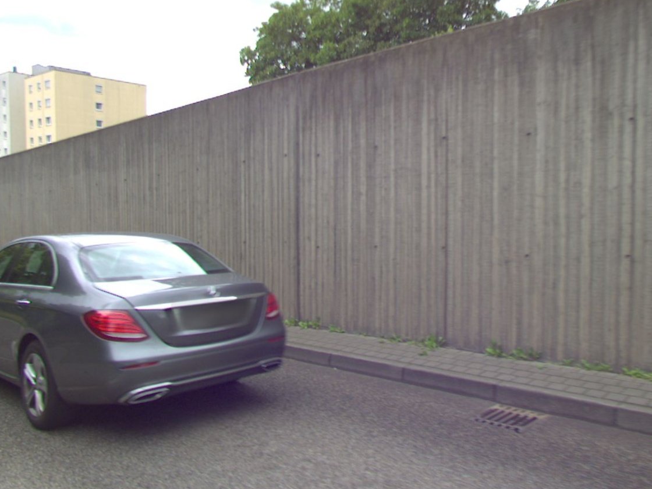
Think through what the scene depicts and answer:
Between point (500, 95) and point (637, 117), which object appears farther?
point (500, 95)

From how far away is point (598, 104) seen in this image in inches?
193

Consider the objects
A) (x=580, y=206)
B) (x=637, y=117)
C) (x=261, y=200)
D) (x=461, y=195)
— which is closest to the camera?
(x=637, y=117)

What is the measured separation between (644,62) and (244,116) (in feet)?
17.5

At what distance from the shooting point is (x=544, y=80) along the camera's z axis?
5.31m

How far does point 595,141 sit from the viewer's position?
195 inches

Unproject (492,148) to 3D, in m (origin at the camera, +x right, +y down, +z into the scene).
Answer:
(1.67, -0.93, 5.67)

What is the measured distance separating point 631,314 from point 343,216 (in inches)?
135

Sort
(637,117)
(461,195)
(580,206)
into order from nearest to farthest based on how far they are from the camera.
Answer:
(637,117) → (580,206) → (461,195)

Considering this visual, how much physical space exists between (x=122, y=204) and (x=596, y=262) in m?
8.85

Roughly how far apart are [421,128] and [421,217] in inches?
36.9

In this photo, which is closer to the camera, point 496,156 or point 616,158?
point 616,158

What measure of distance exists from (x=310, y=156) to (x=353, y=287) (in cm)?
178

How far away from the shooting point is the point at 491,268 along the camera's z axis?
575cm

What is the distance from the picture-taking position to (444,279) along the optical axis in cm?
614

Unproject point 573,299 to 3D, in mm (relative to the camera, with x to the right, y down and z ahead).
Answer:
(2266, 489, 5165)

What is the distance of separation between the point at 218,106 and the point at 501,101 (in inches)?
187

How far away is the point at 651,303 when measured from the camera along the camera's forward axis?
15.4 feet

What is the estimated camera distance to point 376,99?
6.65m

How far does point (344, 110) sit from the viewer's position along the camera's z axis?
699cm

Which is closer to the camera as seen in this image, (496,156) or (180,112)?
(496,156)

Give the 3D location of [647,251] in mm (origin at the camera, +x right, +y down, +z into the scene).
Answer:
(2714, 59, 4714)

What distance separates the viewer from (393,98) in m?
6.47
